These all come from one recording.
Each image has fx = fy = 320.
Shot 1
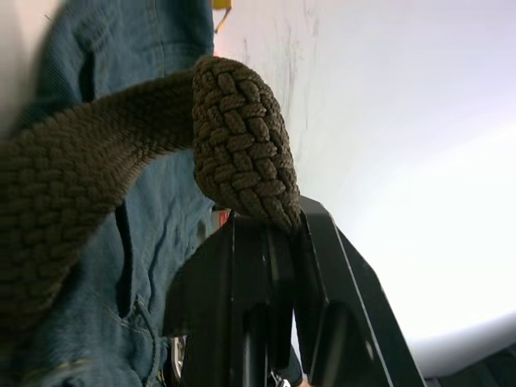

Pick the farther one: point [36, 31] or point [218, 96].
Point [36, 31].
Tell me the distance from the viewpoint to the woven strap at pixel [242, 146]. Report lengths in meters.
0.077 metres.
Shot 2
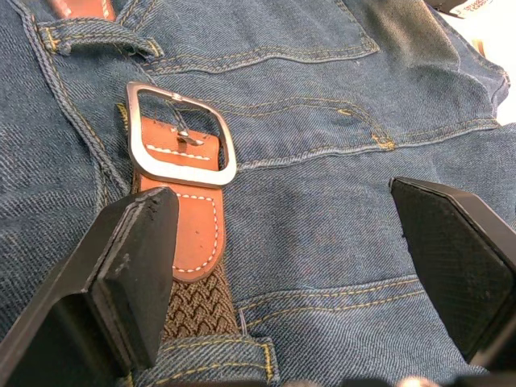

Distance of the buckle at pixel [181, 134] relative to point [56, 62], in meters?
0.057 metres.
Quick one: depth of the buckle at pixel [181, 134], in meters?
0.124 metres.
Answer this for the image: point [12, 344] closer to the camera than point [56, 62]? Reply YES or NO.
YES.
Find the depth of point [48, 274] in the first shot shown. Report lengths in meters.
0.084 metres.
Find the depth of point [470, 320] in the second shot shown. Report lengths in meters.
0.067 metres.
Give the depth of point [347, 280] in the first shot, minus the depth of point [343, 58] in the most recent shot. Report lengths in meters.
-0.156 metres.
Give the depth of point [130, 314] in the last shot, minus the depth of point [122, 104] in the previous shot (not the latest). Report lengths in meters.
-0.050 metres.
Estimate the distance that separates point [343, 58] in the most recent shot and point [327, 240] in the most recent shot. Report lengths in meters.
0.142 metres.
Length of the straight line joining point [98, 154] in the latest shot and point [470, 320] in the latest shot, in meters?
0.118 metres.
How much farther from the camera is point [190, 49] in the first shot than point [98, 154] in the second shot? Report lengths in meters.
0.163 metres.
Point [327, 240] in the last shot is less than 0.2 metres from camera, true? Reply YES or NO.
YES.
